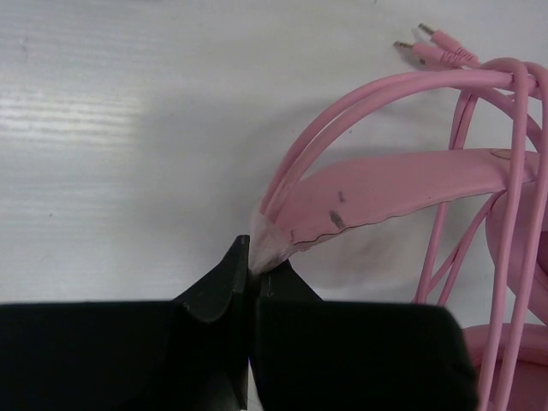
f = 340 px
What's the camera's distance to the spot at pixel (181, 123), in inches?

Maybe 7.9 inches.

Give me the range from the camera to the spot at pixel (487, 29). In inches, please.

Close to 10.1 inches.

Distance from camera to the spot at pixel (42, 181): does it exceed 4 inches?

yes

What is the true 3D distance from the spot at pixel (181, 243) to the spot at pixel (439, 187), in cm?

Best guess: 15.9 centimeters.

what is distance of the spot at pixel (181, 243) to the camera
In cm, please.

I'd estimate 21.8 centimeters.

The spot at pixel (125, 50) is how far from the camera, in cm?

Close to 18.4 centimeters.

